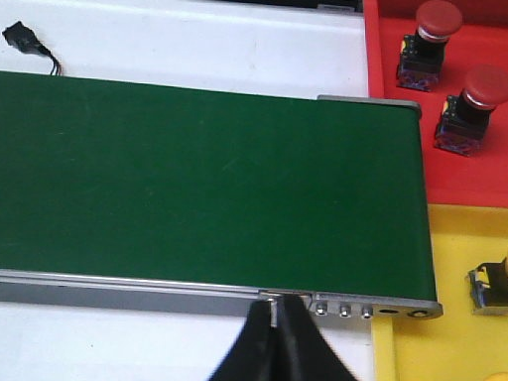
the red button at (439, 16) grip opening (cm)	4
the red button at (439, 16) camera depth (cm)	40
